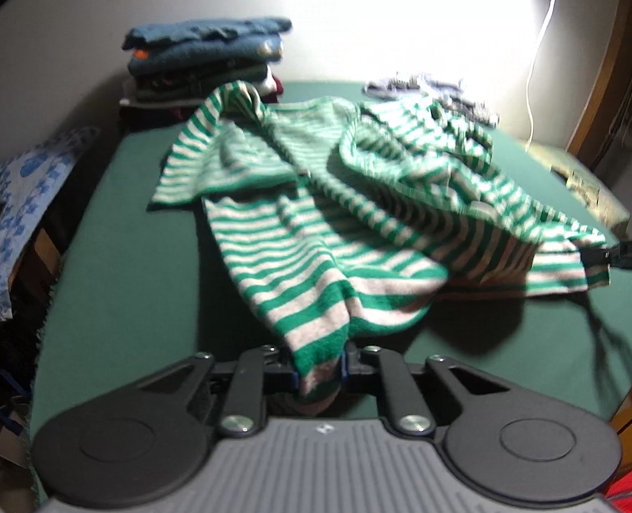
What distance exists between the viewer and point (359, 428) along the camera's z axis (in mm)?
59

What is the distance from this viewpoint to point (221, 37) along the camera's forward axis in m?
0.360

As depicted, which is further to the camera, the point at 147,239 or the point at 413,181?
the point at 413,181

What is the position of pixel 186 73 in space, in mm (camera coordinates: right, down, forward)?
(-209, -292, 385)

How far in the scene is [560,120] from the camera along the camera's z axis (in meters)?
0.923

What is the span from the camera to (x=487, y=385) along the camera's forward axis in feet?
0.234

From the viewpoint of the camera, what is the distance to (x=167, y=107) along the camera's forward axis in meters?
0.417

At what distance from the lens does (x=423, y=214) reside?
0.735 ft

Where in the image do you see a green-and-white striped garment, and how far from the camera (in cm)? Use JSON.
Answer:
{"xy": [339, 204], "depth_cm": 27.2}

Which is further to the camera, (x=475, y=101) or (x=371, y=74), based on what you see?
(x=371, y=74)

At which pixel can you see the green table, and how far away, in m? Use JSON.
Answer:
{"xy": [128, 252], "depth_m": 0.222}

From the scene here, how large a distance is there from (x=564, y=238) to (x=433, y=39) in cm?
68.7

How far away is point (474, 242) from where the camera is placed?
7.75 inches

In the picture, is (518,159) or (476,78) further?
(476,78)

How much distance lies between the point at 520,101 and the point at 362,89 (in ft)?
2.360

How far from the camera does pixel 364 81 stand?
2.243 feet

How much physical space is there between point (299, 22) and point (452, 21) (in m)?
0.434

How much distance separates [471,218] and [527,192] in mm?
283

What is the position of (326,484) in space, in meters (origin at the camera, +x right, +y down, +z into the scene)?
(0.001, 0.040, 0.042)
